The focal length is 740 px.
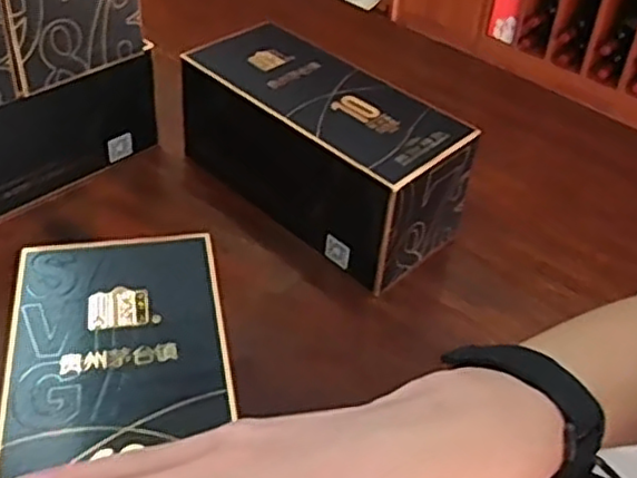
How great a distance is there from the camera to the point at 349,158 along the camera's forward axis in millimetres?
456

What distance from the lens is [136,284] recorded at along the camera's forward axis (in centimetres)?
36.2

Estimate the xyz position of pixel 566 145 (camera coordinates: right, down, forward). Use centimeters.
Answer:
(22.2, -8.4, 65.1)

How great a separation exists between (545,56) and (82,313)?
253.4 centimetres

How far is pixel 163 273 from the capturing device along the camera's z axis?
0.369 metres

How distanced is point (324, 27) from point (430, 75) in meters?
0.140

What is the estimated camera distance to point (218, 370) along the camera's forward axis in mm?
331

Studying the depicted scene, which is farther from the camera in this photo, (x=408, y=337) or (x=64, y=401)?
(x=408, y=337)

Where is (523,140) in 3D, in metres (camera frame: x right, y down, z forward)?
(0.185, -0.089, 0.654)

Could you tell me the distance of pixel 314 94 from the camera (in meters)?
0.506

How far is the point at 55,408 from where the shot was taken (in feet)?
1.024

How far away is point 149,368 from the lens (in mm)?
329

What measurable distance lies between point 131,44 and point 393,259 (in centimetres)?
23.9

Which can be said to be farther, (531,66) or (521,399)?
(531,66)

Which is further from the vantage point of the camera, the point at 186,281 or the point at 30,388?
the point at 186,281

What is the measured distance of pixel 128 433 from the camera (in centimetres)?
30.4

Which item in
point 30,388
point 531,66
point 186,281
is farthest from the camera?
point 531,66

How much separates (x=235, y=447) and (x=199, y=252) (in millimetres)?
134

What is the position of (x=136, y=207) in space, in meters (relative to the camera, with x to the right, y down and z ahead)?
(-0.135, -0.024, 0.549)

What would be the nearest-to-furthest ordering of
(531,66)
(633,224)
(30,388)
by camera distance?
(30,388)
(633,224)
(531,66)

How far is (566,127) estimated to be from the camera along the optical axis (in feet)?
2.178

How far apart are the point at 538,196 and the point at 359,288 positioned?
19.1 cm

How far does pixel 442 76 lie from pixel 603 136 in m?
0.159
